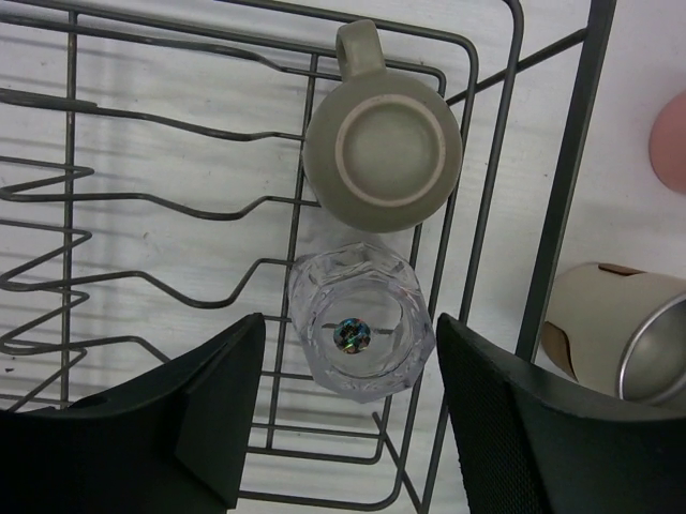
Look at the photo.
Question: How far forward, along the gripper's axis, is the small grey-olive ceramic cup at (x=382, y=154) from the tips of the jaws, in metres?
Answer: 0.040

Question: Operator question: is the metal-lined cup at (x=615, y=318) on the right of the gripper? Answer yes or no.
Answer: yes

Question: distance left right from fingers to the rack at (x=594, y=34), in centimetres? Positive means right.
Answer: 6.7

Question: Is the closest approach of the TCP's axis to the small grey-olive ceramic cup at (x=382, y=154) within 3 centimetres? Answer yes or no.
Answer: no

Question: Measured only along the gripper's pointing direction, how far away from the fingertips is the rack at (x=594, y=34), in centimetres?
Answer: 3.7

